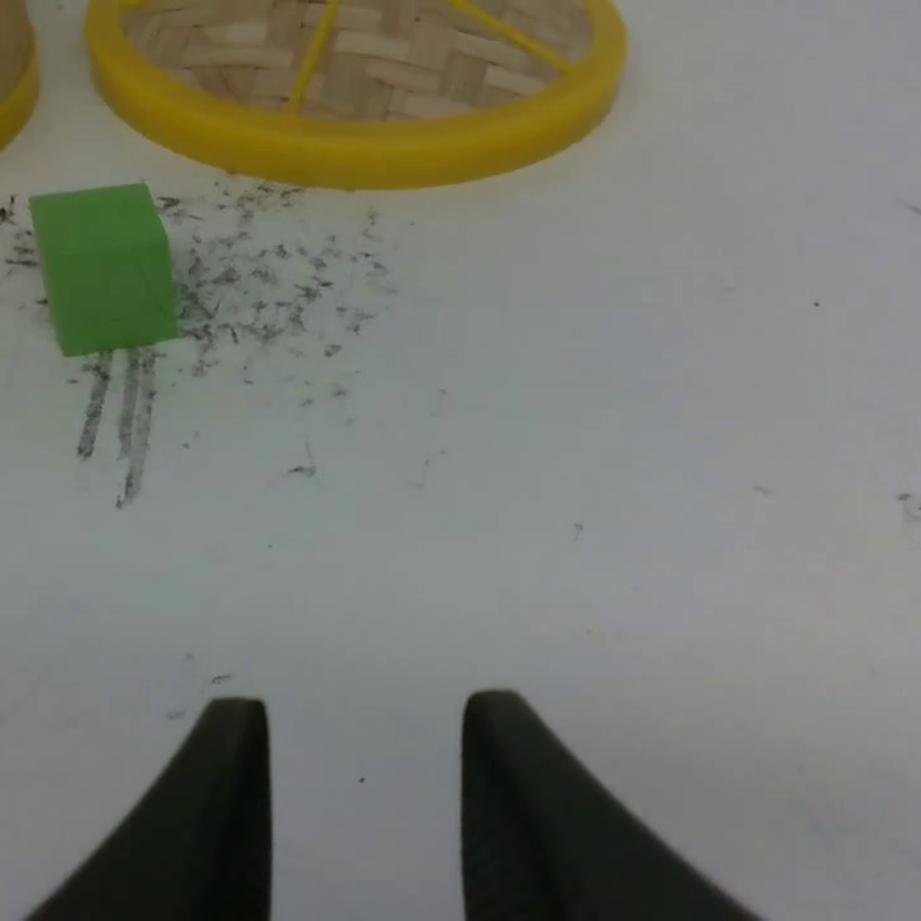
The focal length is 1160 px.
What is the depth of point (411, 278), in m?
0.379
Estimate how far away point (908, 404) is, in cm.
33.6
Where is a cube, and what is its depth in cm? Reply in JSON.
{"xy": [97, 228], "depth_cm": 33.0}
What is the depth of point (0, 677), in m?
0.259
